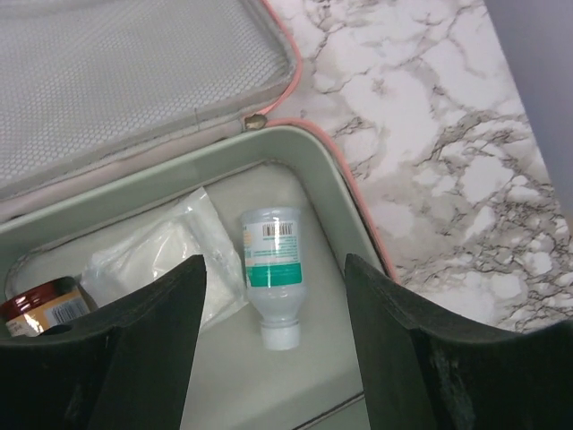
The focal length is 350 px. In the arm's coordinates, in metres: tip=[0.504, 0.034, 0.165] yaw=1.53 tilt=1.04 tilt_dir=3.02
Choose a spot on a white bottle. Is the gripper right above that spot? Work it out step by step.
White bottle: at (271, 239)
Spot straight below the gripper: (261, 267)
Gap right in the picture ≈ 0.007 m
Gap up in the picture ≈ 0.019 m
Picture right, in the arm's axes = (cos(yaw), sin(yaw)) = (cos(1.53), sin(1.53)) = (0.041, 0.999)
Picture up, in the arm's axes = (-sin(yaw), cos(yaw)) = (-0.999, 0.041)
Move = gap right · picture right + gap up · picture up = 0.007 · (0.041, 0.999) + 0.019 · (-0.999, 0.041) = (-0.019, 0.008) m
Target = tip + move = (0.504, 0.034) + (-0.019, 0.008) = (0.485, 0.042) m
Distance to move = √((-0.019)² + 0.008²) = 0.021 m
Lined up (within 0.02 m)? 0.021 ≥ 0.02, so no
